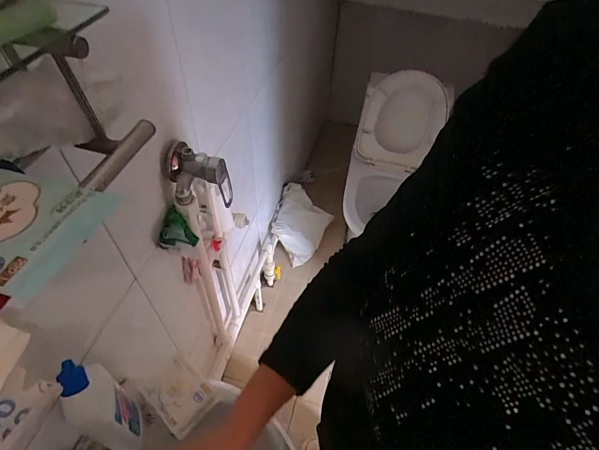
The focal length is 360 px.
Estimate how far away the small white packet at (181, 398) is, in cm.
60.5
